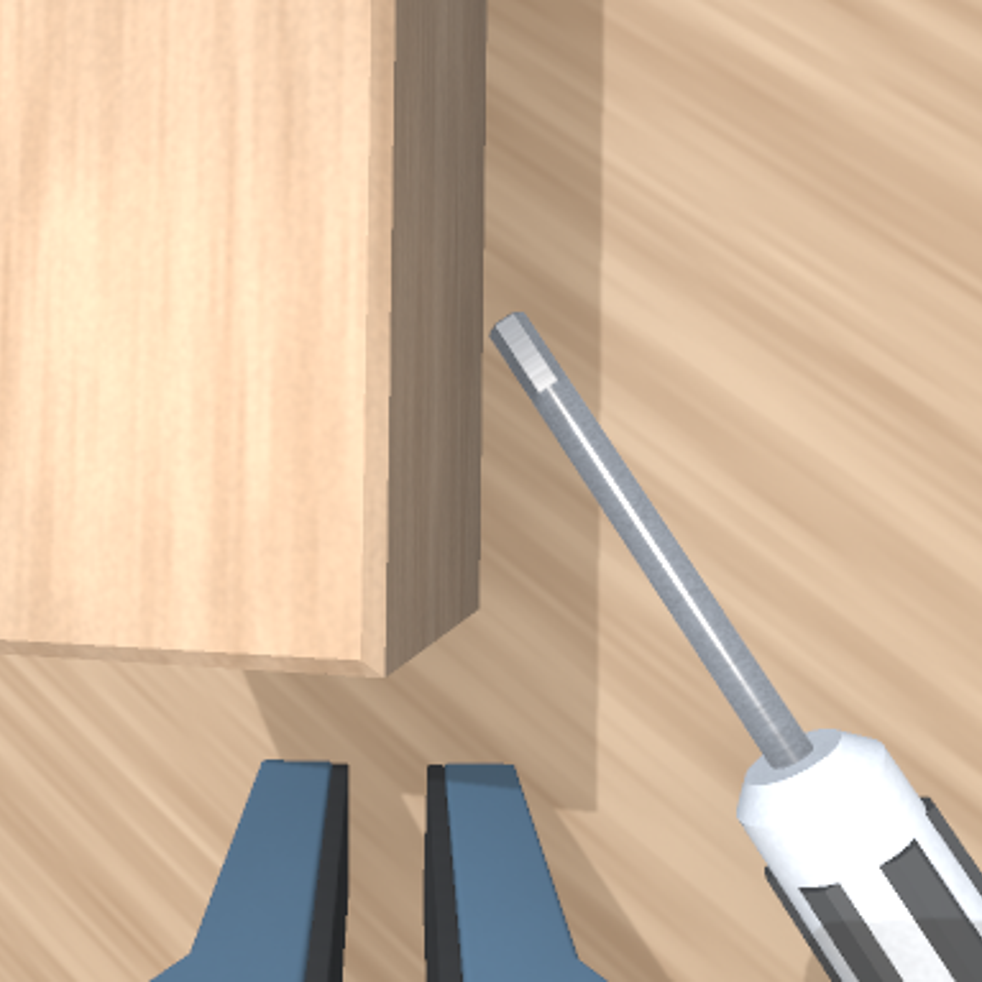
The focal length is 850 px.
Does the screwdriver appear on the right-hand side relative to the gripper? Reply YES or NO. YES
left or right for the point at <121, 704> left
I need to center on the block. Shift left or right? left
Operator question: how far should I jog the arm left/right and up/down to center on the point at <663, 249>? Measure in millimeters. right: 35 mm, up: 70 mm
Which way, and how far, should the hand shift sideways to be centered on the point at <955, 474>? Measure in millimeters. right: 67 mm
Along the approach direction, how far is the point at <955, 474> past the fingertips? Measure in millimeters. about 6 mm
